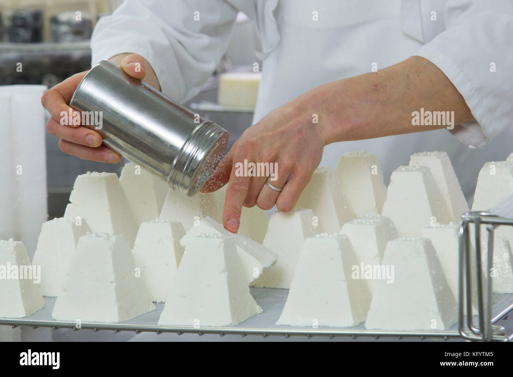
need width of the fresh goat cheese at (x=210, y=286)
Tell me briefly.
Around 87 mm across.
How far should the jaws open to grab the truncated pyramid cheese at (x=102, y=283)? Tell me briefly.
Approximately 90 mm.
